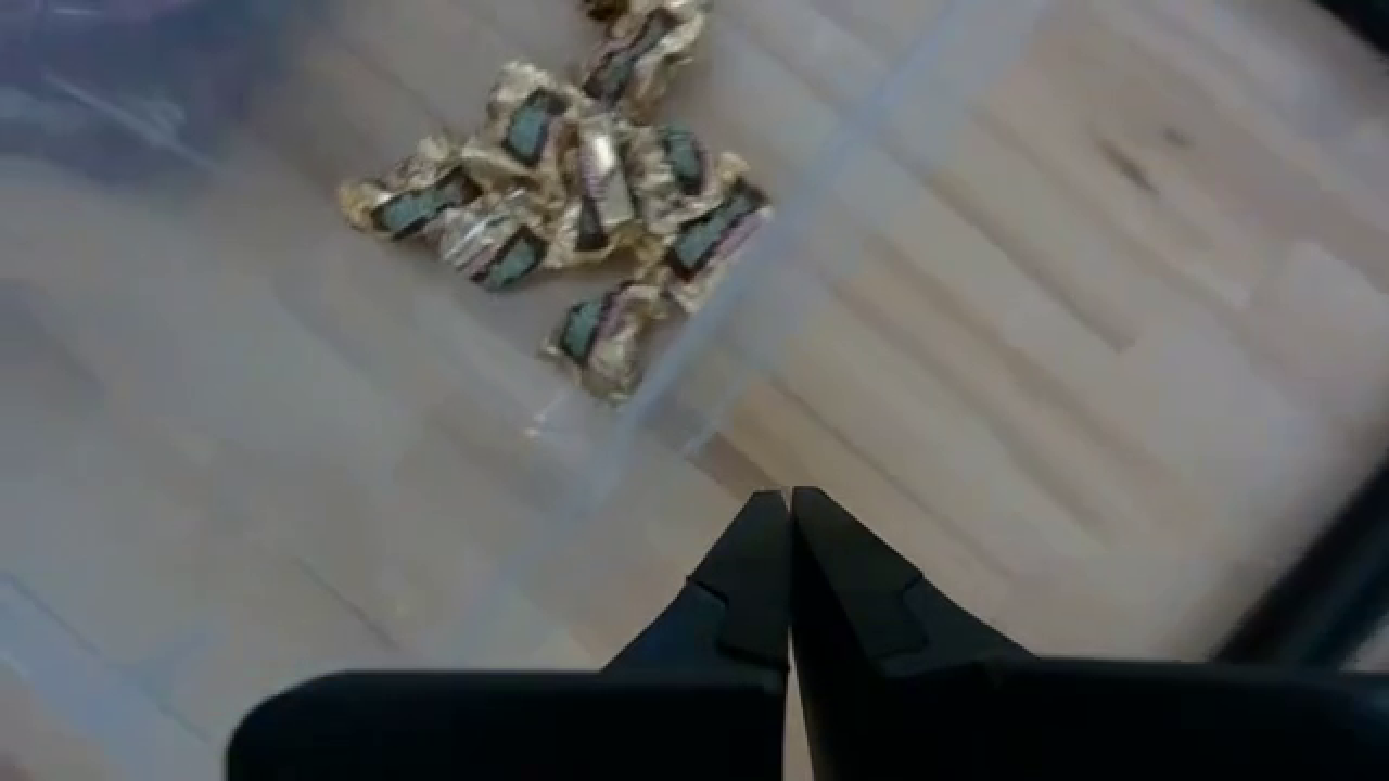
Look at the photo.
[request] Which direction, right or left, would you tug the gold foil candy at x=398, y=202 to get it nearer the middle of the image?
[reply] right
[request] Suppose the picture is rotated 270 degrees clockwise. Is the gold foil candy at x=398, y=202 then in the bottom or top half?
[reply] bottom
